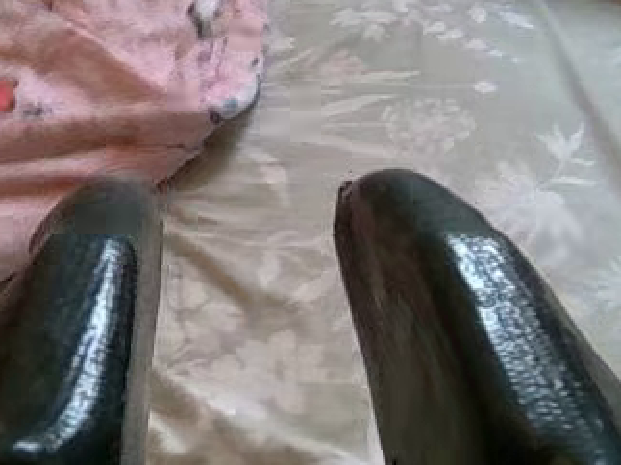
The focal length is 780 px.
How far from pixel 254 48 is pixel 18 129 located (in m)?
0.264

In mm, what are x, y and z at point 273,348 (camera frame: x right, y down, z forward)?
(-25, 76, 505)

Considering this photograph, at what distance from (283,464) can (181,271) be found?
16.3 centimetres

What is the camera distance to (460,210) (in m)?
0.082

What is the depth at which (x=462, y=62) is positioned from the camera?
0.809 meters

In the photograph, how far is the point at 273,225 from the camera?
593mm

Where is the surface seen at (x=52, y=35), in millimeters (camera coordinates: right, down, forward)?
(-242, -184, 704)

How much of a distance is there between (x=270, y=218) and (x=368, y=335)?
51.1 centimetres

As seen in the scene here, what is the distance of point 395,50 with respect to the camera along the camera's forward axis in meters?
0.810

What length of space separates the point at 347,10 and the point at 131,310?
0.835 metres

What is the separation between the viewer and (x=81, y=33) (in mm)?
697

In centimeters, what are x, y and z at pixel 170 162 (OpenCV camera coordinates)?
(-11.1, -5.4, 60.0)

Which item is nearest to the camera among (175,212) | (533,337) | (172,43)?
(533,337)

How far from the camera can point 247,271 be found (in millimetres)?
553

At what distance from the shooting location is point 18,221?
1.701 ft

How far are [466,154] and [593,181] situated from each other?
0.108 m

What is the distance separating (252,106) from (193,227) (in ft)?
0.563

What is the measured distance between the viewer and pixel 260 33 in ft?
2.529

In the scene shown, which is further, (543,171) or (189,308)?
(543,171)

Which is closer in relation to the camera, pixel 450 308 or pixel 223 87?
pixel 450 308

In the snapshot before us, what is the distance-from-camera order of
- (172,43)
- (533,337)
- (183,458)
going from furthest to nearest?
(172,43) → (183,458) → (533,337)

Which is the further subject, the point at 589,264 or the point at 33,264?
the point at 589,264

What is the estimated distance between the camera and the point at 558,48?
2.783 feet
